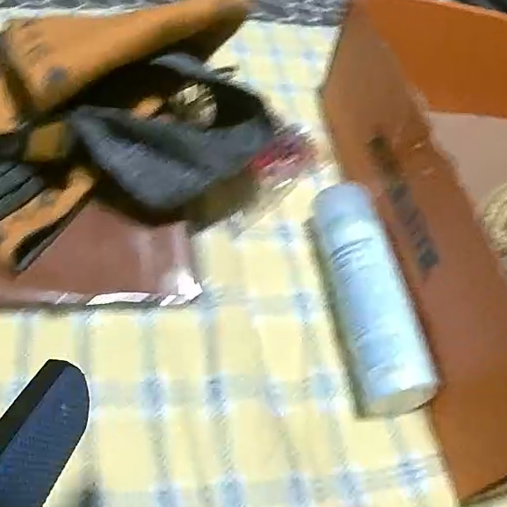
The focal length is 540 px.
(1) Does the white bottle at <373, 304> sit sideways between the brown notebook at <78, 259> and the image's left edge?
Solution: no
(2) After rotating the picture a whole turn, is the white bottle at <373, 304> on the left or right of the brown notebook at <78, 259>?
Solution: right
